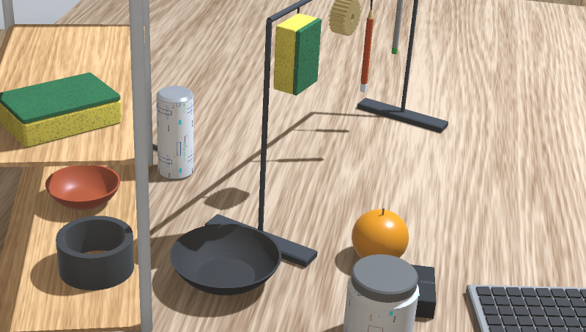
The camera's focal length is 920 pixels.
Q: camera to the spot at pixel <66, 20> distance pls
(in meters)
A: 1.91
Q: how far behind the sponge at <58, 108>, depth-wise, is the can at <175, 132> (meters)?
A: 0.35
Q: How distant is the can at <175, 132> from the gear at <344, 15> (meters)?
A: 0.31
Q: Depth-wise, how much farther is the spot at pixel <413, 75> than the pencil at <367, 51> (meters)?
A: 0.40
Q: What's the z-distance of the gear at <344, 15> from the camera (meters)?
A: 1.21
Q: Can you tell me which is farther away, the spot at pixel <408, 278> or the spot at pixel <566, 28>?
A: spot at pixel <566, 28>
